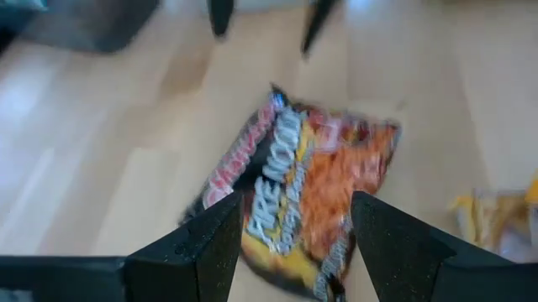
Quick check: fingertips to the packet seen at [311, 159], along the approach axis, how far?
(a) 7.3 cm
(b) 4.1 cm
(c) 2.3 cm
(a) 7.3 cm

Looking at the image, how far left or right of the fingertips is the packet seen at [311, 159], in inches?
Right: 0.6 in

